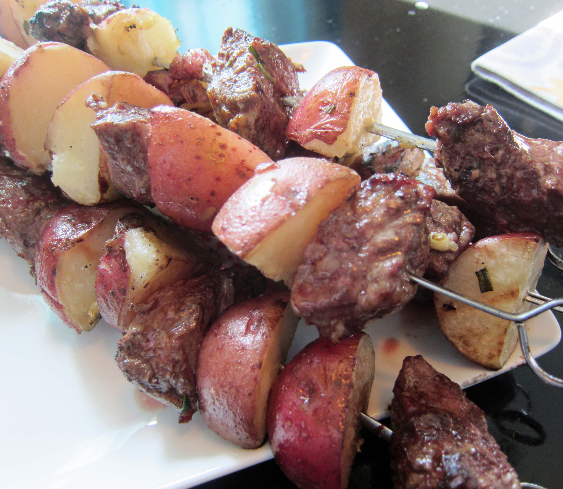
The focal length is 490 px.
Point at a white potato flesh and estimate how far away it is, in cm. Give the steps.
Position in the image: (505, 294)
Edges: (464, 355), (518, 233)
Size in the image = √((518 − 464)² + (355 − 233)²) = 133 px
Real size ≈ 4.0 cm
Depth = focal length × real size ÷ size in the image = 490 × 4.0 ÷ 133 = 14.7 cm
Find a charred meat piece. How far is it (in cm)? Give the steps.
Position in the image: (365, 256)
Edges: (316, 325), (418, 182)
Size in the image = √((418 − 316)² + (325 − 182)²) = 176 px
Real size ≈ 4.5 cm
Depth = focal length × real size ÷ size in the image = 490 × 4.5 ÷ 176 = 12.5 cm
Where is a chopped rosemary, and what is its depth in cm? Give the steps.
Position in the image: (259, 63)
Edges: (249, 45), (272, 83)
Size in the image = √((272 − 249)² + (83 − 45)²) = 44 px
Real size ≈ 1.6 cm
Depth = focal length × real size ÷ size in the image = 490 × 1.6 ÷ 44 = 17.8 cm
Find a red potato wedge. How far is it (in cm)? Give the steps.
Position in the image: (244, 366)
Edges: (223, 438), (266, 294)
Size in the image = √((266 − 223)² + (438 − 294)²) = 150 px
Real size ≈ 4.2 cm
Depth = focal length × real size ÷ size in the image = 490 × 4.2 ÷ 150 = 13.7 cm
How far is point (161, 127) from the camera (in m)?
0.14
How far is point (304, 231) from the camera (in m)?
0.13
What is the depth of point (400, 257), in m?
0.12
